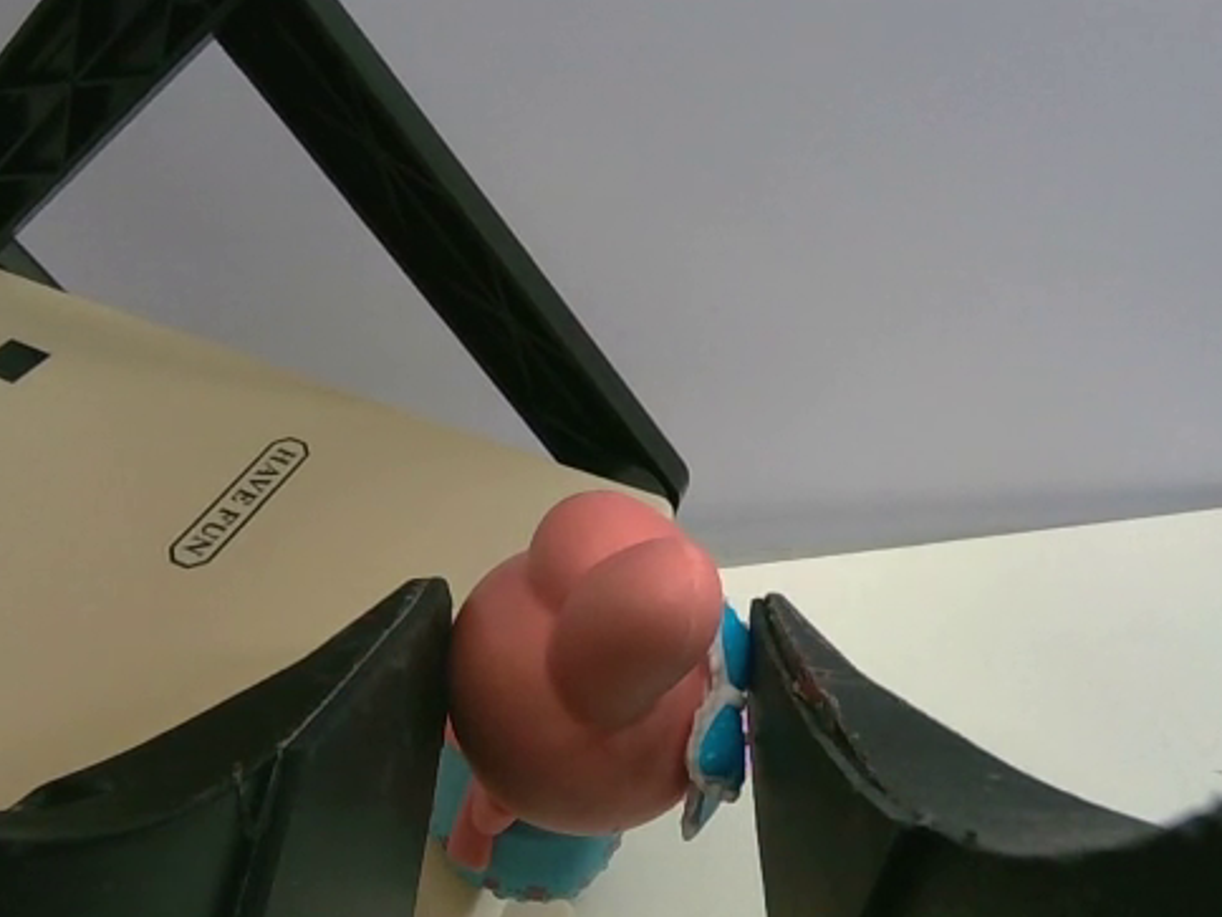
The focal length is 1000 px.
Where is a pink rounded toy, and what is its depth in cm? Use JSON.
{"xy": [587, 637], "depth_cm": 12.0}
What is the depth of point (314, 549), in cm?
20.4
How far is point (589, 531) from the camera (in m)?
0.132
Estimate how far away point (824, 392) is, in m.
0.513
